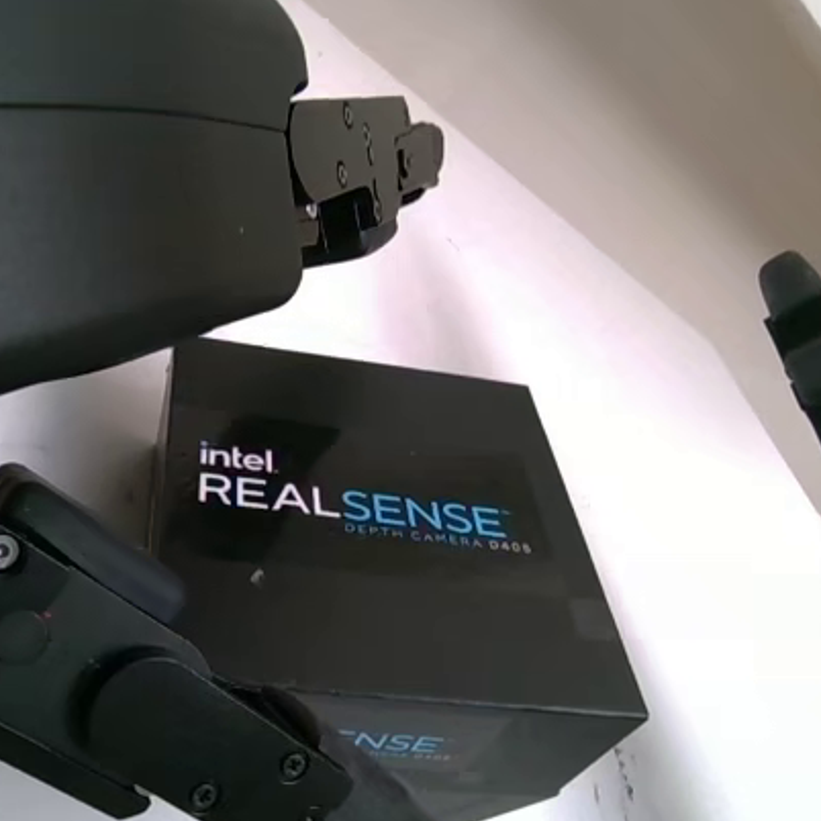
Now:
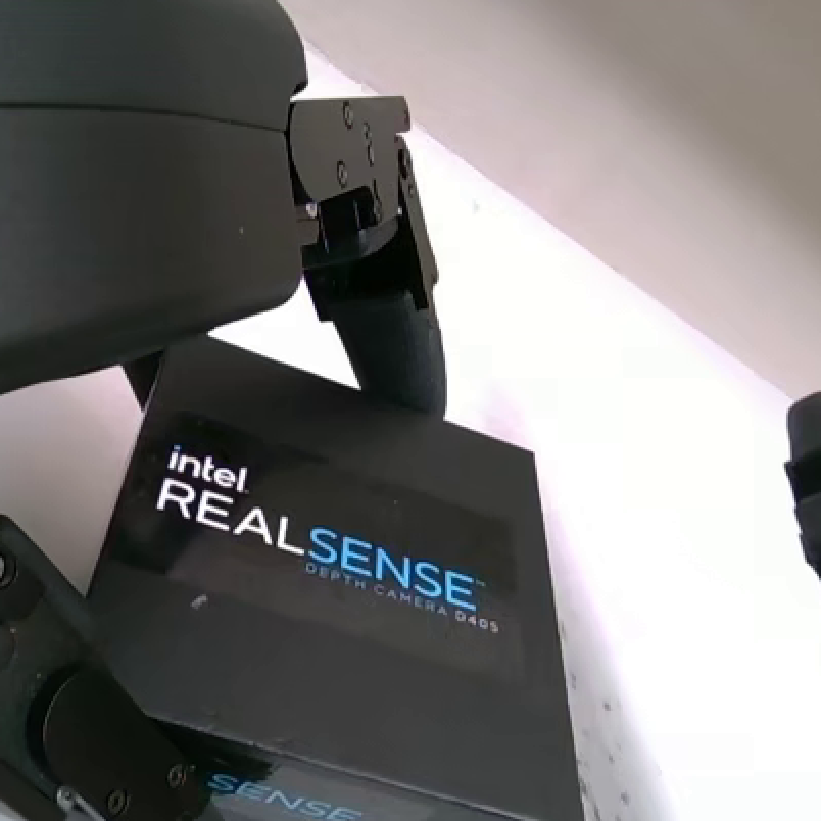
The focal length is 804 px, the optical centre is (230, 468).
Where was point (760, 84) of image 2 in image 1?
out of view
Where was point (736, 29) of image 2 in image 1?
out of view
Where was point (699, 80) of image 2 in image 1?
out of view
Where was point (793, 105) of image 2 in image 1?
out of view
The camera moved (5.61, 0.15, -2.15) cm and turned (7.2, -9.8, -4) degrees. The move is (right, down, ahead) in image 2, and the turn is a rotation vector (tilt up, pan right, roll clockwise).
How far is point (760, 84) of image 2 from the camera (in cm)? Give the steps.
In image 1: out of view, so can't triangulate
Estimated depth: about 38.6 cm
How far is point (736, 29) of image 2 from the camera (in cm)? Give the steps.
In image 1: out of view, so can't triangulate
Estimated depth: about 36.9 cm
